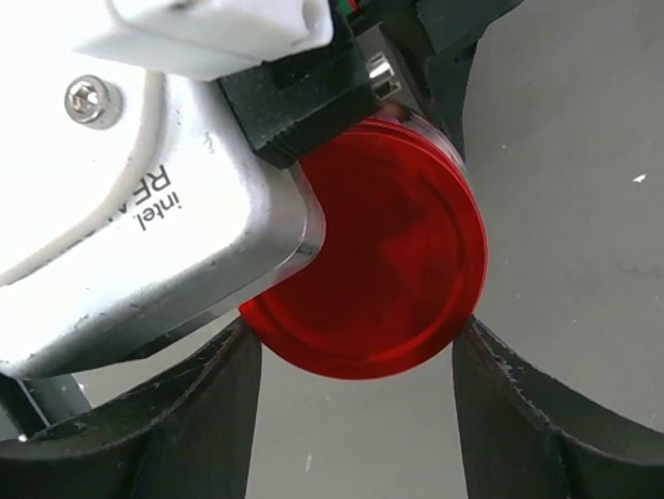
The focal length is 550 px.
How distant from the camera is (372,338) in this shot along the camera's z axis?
13.7 cm

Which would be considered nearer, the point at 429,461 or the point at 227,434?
the point at 227,434

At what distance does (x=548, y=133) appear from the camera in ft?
0.81

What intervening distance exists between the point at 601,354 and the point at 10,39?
294 millimetres

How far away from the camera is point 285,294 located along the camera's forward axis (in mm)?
134

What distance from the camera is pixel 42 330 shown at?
6.5 cm

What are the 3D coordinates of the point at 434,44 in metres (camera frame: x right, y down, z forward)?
(0.021, -0.042, 0.110)

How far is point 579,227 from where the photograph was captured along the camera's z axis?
261 millimetres

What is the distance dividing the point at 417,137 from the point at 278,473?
244 millimetres

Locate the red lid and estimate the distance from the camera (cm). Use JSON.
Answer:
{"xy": [373, 263], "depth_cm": 13.1}

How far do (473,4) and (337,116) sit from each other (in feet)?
0.20

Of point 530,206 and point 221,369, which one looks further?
point 530,206

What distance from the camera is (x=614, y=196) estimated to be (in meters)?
0.26

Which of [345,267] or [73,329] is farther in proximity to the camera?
[345,267]

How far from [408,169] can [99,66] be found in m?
0.08

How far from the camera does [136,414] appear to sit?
84 mm

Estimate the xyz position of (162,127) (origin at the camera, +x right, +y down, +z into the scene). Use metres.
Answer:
(-0.018, -0.013, 0.059)

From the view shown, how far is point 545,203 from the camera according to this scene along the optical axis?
0.847 feet
